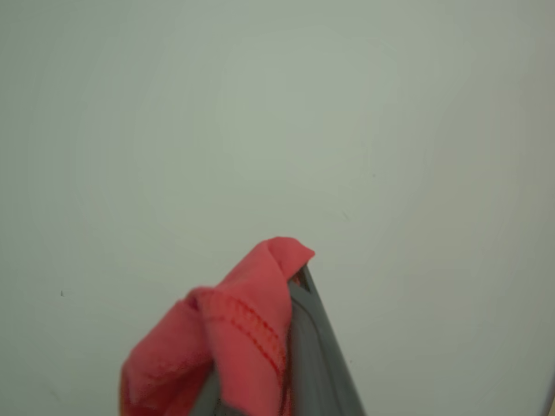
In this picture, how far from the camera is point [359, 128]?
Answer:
48.2 cm
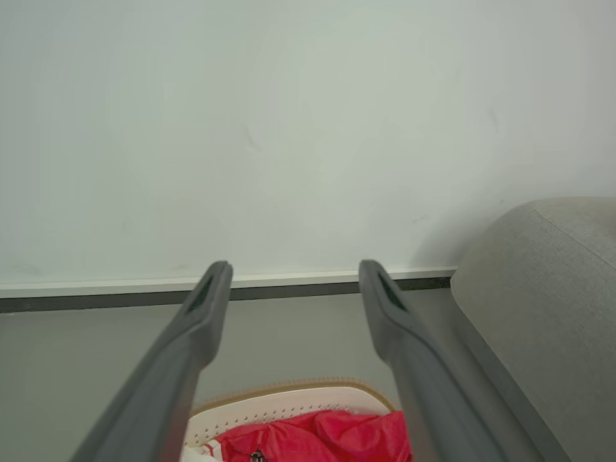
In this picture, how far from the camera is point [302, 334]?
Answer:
63.1 cm
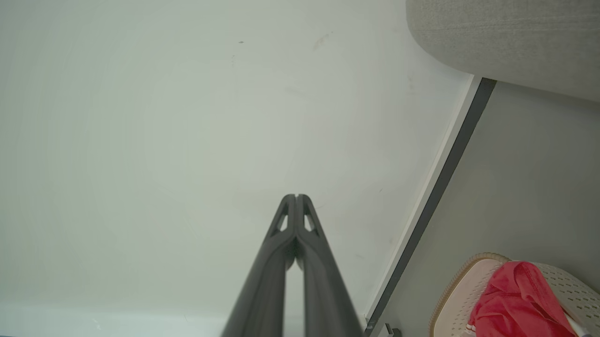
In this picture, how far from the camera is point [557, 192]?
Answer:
39.4 cm
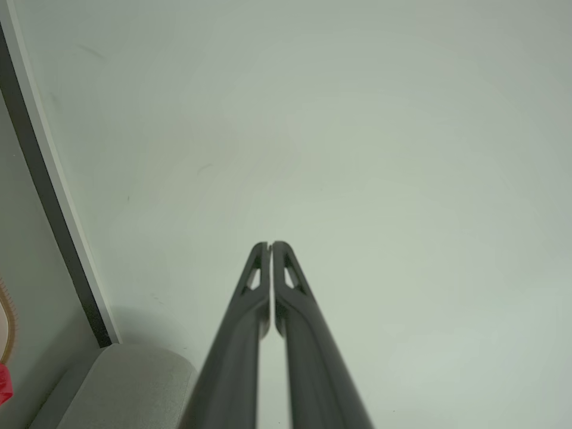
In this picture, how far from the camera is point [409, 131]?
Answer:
57.4 cm
